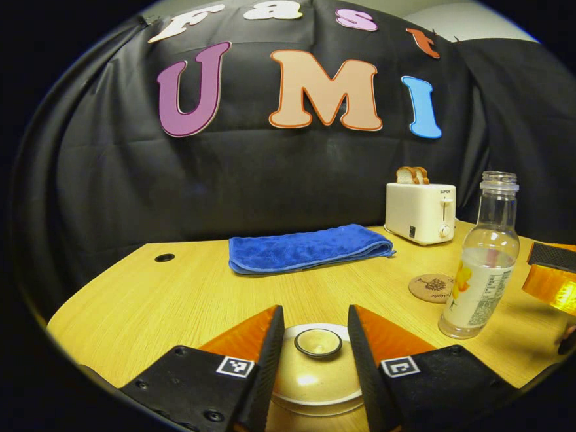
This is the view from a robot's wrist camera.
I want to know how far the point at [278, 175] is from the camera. 556 mm.
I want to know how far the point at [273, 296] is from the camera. 283 mm.
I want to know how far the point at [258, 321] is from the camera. 112 mm.
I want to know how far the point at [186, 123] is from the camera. 467 mm.
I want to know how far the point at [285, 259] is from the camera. 389 mm.
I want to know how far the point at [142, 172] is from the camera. 500 mm.
